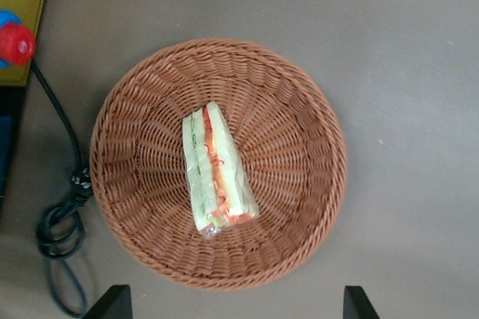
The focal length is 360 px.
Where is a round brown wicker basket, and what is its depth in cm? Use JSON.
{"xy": [312, 105], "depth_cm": 39.0}
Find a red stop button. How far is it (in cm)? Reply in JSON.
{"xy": [5, 39], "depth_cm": 35.5}
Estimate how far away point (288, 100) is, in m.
0.42
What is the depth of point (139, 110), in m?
0.43
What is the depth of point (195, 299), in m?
0.51
